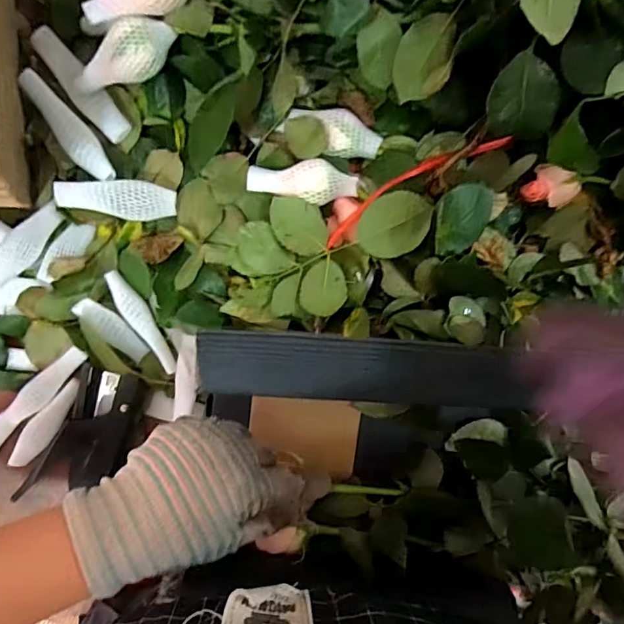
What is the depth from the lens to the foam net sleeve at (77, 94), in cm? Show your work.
Edges: (33, 33), (125, 138)
Physical size across the line of sight ≈ 10.6 cm
Size in pixels = √((125 − 33)² + (138 − 33)²) = 140 px
Focal length ≈ 470 px
Depth = focal length × physical size / size in pixels = 470 × 10.6 / 140 = 35.6 cm
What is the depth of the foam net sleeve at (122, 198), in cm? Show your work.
Edges: (53, 200), (176, 200)
Physical size across the line of sight ≈ 9.5 cm
Size in pixels = 176 − 53 = 123 px
Depth = focal length × physical size / size in pixels = 470 × 9.5 / 123 = 36.3 cm
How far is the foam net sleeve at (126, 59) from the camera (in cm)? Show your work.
Edges: (139, 17), (92, 92)
Physical size across the line of sight ≈ 6.0 cm
Size in pixels = √((139 − 92)² + (92 − 17)²) = 89 px
Depth = focal length × physical size / size in pixels = 470 × 6.0 / 89 = 31.7 cm
